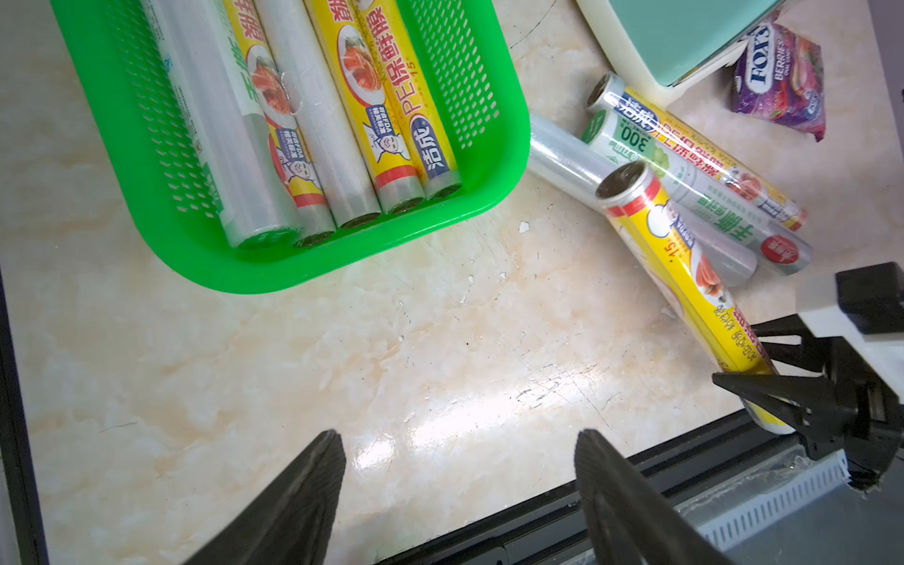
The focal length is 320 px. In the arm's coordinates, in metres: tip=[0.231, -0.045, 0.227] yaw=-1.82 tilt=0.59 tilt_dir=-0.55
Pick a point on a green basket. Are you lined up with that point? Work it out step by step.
Green basket: at (456, 34)
Going straight down, the gripper lands at: (411, 348)
Error right in the picture ≈ 0.030 m
Error up in the picture ≈ 0.253 m
Picture right, in the arm's axes = (cos(yaw), sin(yaw)) = (cos(-1.82), sin(-1.82)) = (-0.247, -0.969)
Picture up, in the arm's axes = (-sin(yaw), cos(yaw)) = (0.969, -0.247)
Move = error right × picture right + error up × picture up = 0.030 × (-0.247, -0.969) + 0.253 × (0.969, -0.247) = (0.238, -0.092) m
New position = tip + move = (0.231, -0.045) + (0.238, -0.092) = (0.469, -0.137) m
Length of the move = √(0.238² + (-0.092)²) = 0.255 m
Lined up (within 0.02 m)? 0.255 ≥ 0.02, so no
